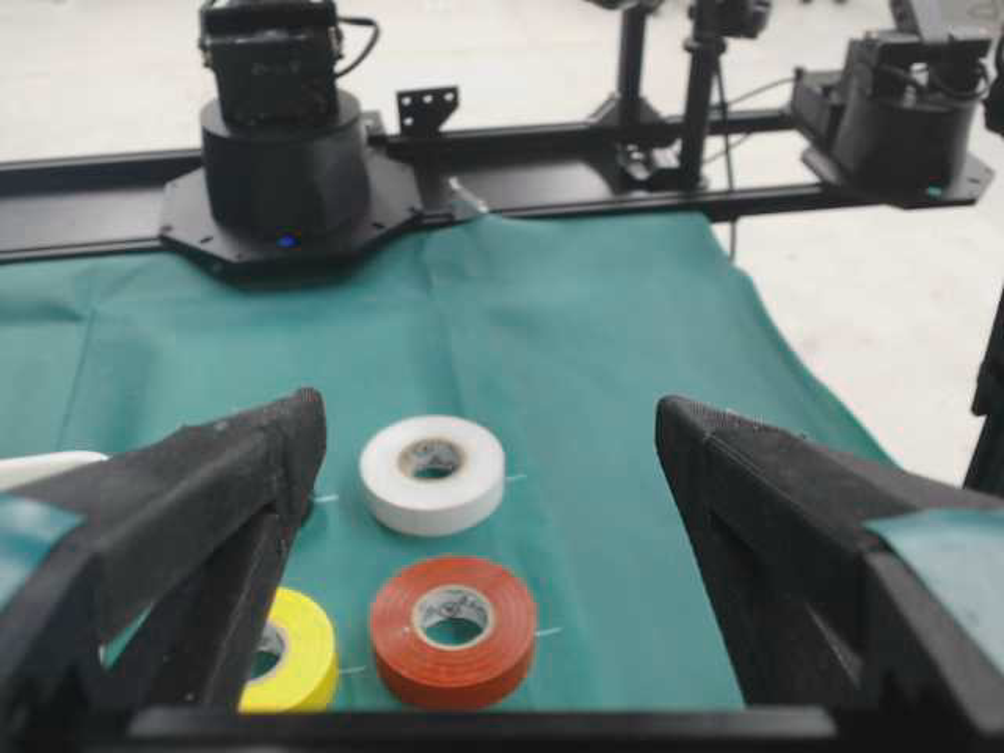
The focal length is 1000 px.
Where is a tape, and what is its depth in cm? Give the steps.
Position in the image: (433, 675)
Opposite edges: (371, 633), (534, 633)
Size in pixels = 534 - 371 = 163 px
Actual size ≈ 7.2 cm
Depth = focal length · actual size / size in pixels = 1000 · 7.2 / 163 = 44.2 cm
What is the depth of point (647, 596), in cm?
48.9
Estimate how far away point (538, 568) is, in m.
0.502
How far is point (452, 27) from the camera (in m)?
3.627
